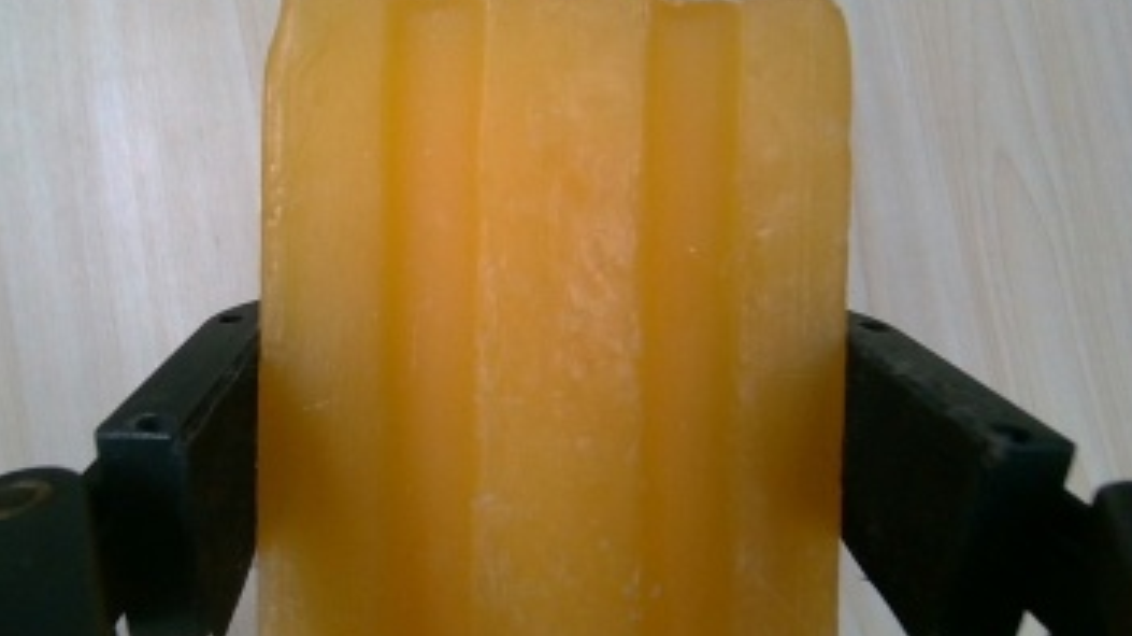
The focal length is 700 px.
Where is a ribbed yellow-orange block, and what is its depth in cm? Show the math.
Location: (559, 163)
Edges: (261, 322), (842, 332)
Apparent size = sqrt((842 - 261)^2 + (332 - 322)^2) = 581 px
Physical size: about 6.5 cm
Distance from the camera = focal length * physical size / apparent size = 700 * 6.5 / 581 = 7.8 cm
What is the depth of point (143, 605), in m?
0.069
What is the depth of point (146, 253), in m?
0.213
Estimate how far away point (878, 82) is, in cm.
22.4
